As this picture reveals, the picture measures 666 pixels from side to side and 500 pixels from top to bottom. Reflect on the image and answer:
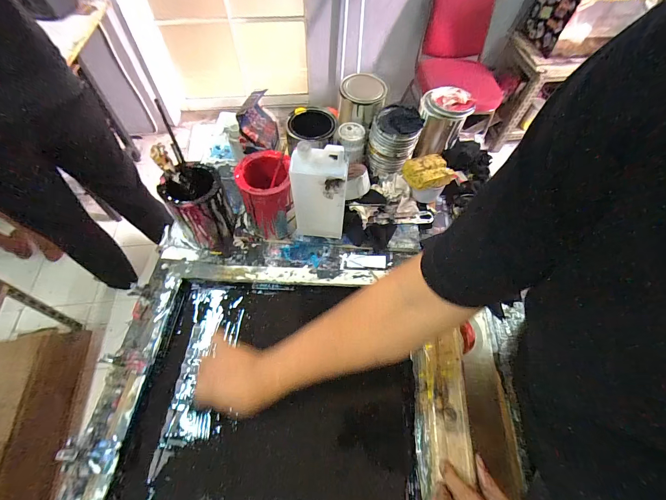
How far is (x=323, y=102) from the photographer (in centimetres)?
231.8

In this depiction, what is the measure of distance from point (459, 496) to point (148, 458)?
0.43 meters

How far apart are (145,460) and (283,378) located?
271 mm

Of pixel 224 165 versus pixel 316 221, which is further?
pixel 224 165

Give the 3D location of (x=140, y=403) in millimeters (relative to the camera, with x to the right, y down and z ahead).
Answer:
(-296, 236, 476)

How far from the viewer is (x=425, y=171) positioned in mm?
669

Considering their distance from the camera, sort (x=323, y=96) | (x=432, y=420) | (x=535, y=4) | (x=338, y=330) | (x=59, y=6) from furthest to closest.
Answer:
(x=323, y=96), (x=535, y=4), (x=59, y=6), (x=432, y=420), (x=338, y=330)

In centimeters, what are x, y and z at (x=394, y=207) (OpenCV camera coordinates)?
(13.7, -9.5, 69.1)

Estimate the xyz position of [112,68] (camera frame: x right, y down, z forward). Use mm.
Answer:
(-1194, -985, 1678)

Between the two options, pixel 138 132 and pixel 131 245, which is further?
pixel 138 132

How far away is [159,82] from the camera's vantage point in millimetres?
1951

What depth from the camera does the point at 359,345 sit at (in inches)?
14.03

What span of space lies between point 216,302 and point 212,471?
0.26 meters

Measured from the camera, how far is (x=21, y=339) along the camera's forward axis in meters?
1.35

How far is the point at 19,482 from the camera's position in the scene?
121.3cm

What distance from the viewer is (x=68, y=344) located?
1.38 m

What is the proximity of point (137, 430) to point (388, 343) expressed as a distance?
1.333 ft

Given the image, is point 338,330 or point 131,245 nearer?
point 338,330

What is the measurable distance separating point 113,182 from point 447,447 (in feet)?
4.45

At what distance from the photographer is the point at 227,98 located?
7.510 feet

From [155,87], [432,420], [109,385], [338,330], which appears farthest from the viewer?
[155,87]

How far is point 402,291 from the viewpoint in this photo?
1.097 feet

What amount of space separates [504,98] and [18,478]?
303.6 cm
